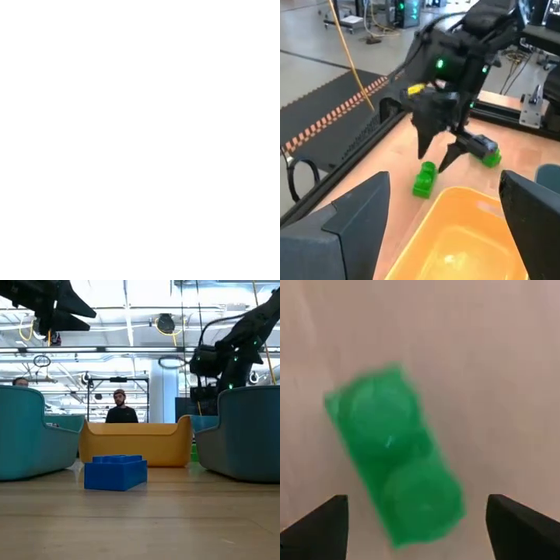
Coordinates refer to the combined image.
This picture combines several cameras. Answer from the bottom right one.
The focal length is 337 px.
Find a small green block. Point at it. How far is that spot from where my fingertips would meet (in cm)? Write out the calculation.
Where the fingertips would meet: at (418, 506), depth ≈ 10.9 cm
Small green block: at (397, 455), depth ≈ 11.9 cm
Ahead = object depth − fingertip depth = 11.9 − 10.9 = 1.0 cm
Right of the fingertips ≈ -0.6 cm
Down from the fingertips ≈ -1.6 cm
Straight-line distance = √(ahead² + right² + down²) = √(1.0² + (-0.6)² + (-1.6)²) = 2.0 cm
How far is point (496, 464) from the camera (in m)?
0.133
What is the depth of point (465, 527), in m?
0.132
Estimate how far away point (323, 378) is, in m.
0.130
